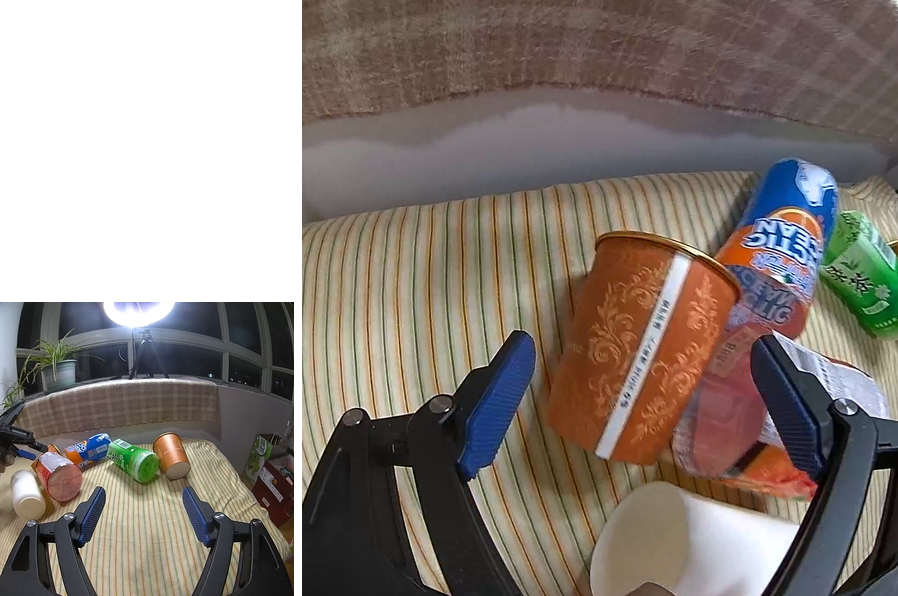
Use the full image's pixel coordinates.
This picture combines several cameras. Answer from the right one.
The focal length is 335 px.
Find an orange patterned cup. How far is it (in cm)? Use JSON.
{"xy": [637, 347], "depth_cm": 11.4}
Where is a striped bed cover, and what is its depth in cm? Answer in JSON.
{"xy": [365, 298], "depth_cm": 12.9}
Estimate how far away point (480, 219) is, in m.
0.17
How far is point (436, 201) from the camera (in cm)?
18.3
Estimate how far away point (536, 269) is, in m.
0.17
